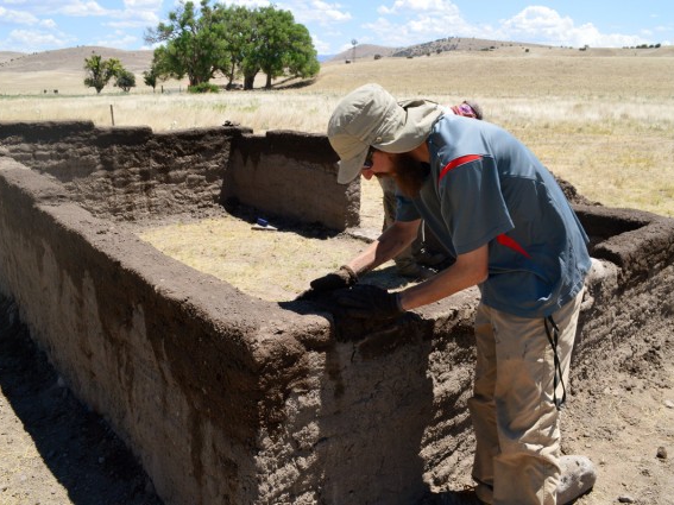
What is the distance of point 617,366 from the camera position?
15.3 ft

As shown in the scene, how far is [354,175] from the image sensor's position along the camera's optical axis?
2679mm

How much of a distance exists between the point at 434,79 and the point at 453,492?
6243cm

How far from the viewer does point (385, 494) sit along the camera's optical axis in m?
3.26

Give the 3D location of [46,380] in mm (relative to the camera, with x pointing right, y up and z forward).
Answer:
(-2209, -978, 5205)

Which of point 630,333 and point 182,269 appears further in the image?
point 630,333

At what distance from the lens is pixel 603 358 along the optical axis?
4504mm

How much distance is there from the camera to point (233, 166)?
36.1 ft

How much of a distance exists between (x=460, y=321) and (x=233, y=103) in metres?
28.0

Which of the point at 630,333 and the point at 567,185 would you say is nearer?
the point at 630,333

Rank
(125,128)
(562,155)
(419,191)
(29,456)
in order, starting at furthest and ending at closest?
1. (562,155)
2. (125,128)
3. (29,456)
4. (419,191)

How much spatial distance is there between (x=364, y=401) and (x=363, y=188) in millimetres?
9953

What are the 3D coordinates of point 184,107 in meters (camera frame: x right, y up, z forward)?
(-5.71, 5.45, 25.60)

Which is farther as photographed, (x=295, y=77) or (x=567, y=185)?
(x=295, y=77)

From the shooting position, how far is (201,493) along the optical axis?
3.15 metres

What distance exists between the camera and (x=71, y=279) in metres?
4.40

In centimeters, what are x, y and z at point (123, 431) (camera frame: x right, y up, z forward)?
(-127, -106, 405)

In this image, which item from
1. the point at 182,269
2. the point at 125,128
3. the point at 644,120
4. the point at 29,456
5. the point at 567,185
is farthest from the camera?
the point at 644,120

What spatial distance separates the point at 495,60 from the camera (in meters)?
74.7

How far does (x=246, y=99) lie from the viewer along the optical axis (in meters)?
34.6

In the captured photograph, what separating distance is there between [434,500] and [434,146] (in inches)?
74.2

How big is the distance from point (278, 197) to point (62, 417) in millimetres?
6168

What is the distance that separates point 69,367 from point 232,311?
102 inches
